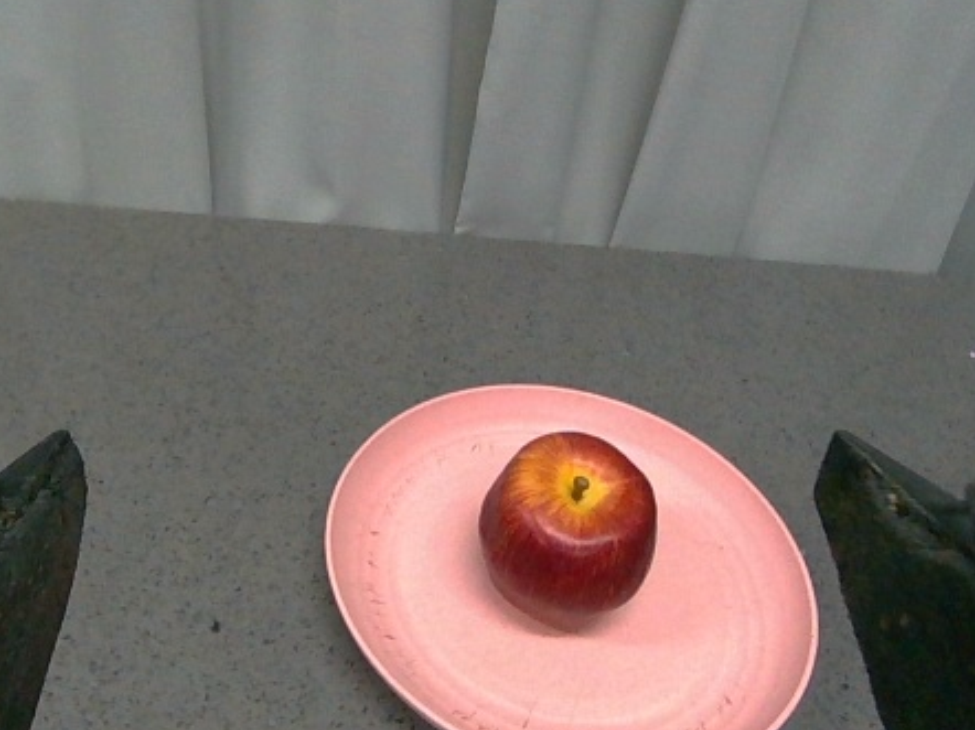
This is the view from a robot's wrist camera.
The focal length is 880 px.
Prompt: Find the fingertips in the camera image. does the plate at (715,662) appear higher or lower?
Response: The plate at (715,662) is lower in the camera image.

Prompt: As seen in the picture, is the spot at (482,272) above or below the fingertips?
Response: The spot at (482,272) appears above the fingertips in the picture.

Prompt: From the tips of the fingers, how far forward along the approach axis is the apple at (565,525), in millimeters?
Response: Approximately 195 millimeters.

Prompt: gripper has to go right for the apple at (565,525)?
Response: yep

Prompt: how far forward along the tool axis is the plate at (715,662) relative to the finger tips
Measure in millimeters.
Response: 180 millimeters.

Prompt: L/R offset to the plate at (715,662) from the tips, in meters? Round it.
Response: Something like 0.15 meters to the right.

